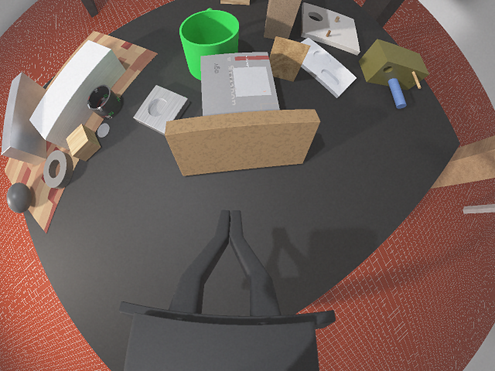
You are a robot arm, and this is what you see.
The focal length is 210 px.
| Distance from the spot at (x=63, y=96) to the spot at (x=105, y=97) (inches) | 3 |
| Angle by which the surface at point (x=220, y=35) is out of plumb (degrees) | 0 |
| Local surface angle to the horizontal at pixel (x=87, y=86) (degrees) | 90 |
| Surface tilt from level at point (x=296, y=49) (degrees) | 90 |
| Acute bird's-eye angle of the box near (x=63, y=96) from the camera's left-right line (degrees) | 57 |
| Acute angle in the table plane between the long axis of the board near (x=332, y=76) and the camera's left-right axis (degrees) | 44 |
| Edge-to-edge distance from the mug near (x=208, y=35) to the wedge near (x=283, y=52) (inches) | 2 |
